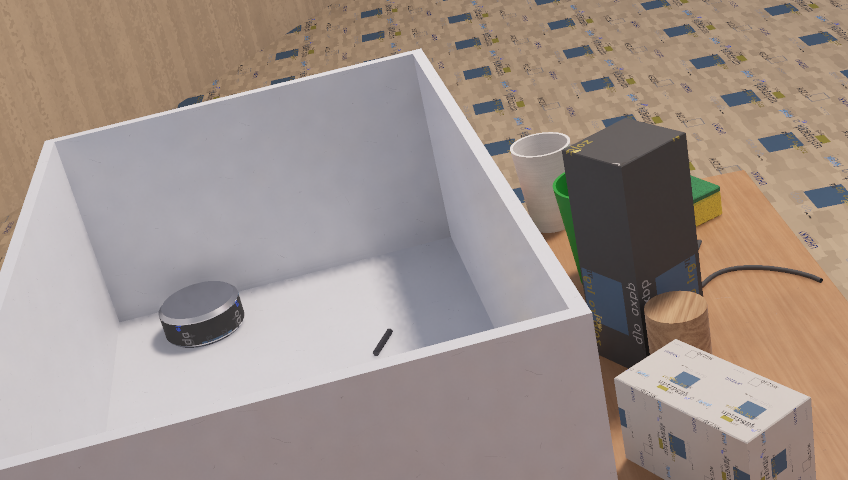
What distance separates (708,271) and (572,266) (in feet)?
0.46

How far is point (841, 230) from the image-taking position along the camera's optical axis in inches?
107.53

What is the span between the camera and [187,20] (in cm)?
461.7

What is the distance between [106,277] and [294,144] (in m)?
0.25

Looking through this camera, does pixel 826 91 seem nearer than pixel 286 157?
No

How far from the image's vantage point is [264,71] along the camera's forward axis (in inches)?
187.07

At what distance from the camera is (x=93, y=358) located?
1136mm

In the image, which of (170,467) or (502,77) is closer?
(170,467)

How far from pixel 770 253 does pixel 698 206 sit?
100 mm

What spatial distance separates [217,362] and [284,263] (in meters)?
0.17

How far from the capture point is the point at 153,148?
4.038 feet

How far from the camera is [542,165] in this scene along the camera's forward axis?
49.37 inches

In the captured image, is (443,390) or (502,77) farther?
(502,77)

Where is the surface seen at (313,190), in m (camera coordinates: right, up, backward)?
(-0.119, 0.053, -1.281)

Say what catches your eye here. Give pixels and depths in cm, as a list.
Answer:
- box (712, 419): 82.9 cm

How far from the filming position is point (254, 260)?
1.30m

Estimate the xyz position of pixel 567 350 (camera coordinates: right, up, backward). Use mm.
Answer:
(87, -67, -718)

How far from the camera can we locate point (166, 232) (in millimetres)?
1271
